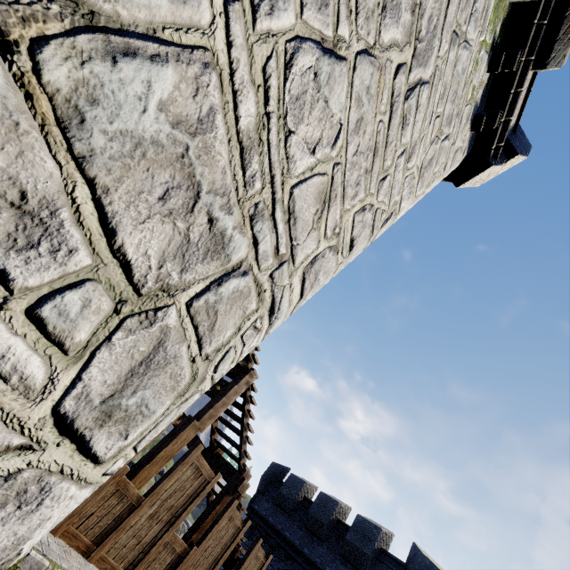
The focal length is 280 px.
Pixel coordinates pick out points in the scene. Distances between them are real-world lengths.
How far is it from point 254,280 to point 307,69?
1454 millimetres

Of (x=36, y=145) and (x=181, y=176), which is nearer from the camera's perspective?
(x=36, y=145)

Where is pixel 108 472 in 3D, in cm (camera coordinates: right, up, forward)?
(-111, -118, 179)

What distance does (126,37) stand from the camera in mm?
1076

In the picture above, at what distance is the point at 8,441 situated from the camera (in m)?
1.23

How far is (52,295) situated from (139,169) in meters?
0.64

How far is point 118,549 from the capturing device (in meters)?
4.85

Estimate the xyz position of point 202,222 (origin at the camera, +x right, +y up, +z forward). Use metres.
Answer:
(-0.47, 0.36, 1.62)

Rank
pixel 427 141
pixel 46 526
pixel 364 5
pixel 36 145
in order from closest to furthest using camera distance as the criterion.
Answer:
pixel 36 145, pixel 46 526, pixel 364 5, pixel 427 141

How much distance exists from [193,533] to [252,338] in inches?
287

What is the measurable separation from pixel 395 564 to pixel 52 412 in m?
16.7

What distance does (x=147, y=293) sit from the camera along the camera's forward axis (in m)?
1.50

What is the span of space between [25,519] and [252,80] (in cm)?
254

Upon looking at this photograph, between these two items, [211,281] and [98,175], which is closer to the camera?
[98,175]

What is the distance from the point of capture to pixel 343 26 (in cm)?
197

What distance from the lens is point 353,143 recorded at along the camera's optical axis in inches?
102

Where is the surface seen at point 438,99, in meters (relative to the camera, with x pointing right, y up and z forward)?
(2.10, 2.54, 3.90)

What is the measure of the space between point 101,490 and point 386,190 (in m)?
6.11

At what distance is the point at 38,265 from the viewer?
1106mm

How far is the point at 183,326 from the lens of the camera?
177 cm

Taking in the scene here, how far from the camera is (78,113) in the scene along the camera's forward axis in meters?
1.04

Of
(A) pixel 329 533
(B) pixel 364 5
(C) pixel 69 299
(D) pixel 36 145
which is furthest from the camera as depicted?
(A) pixel 329 533

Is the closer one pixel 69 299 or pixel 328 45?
pixel 69 299
